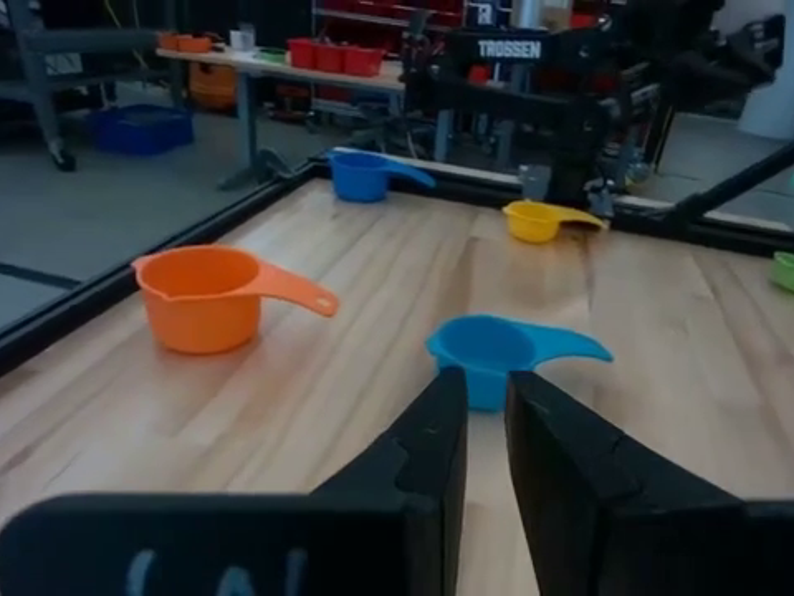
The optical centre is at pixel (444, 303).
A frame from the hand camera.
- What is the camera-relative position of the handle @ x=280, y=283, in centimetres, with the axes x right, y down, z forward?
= -11.8, -1.4, 38.8
